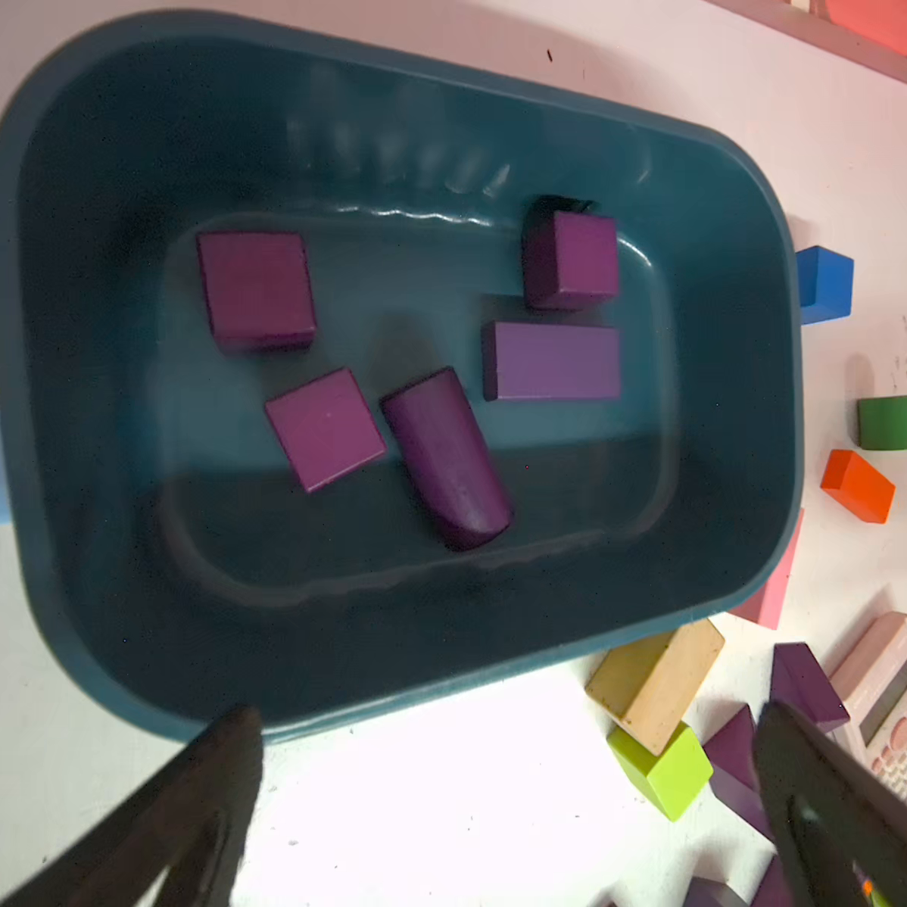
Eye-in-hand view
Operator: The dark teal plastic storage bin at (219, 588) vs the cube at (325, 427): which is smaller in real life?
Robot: The cube
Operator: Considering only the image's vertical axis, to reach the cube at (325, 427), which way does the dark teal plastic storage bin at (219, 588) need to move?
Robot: Up
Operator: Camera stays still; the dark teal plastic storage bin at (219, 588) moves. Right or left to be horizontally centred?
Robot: Right
